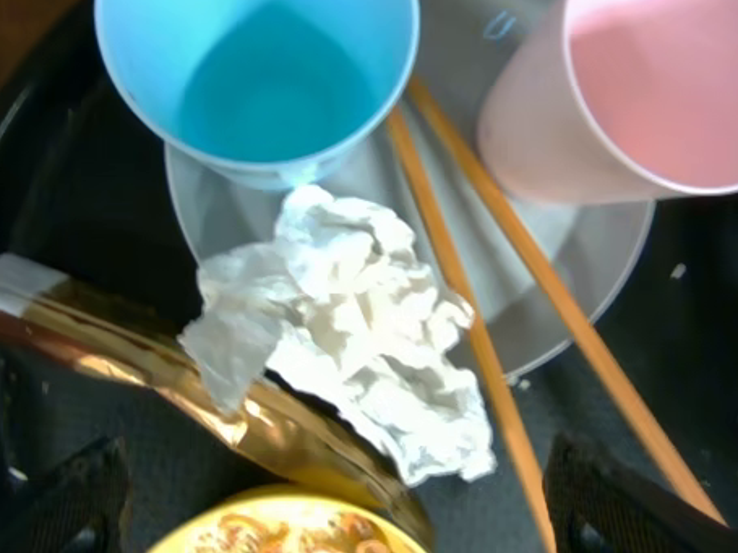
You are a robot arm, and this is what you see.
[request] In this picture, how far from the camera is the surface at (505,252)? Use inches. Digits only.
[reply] 9
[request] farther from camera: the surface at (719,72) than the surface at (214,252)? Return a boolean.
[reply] false
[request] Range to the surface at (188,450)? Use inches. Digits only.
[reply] 8
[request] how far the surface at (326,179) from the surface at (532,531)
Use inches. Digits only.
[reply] 7
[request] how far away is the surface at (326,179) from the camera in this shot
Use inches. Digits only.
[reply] 8
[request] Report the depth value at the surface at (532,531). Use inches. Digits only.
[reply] 9
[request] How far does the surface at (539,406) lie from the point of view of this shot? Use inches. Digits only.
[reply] 9
